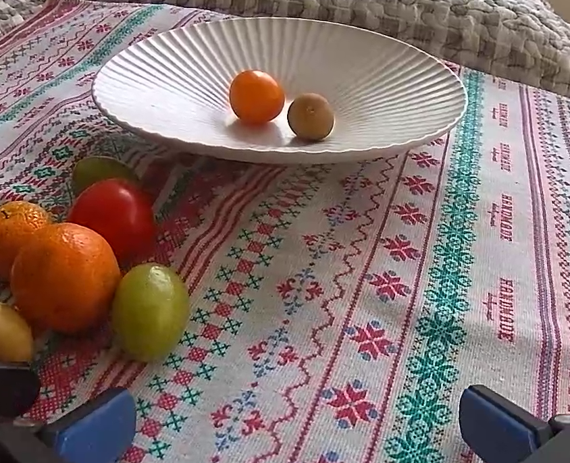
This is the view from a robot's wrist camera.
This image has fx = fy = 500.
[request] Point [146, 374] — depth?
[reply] 16.0 cm
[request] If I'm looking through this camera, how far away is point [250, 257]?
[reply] 20.2 cm
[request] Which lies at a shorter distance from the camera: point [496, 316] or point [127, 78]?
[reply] point [496, 316]
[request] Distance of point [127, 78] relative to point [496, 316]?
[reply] 23.4 cm
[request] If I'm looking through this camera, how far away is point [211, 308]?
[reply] 18.5 cm
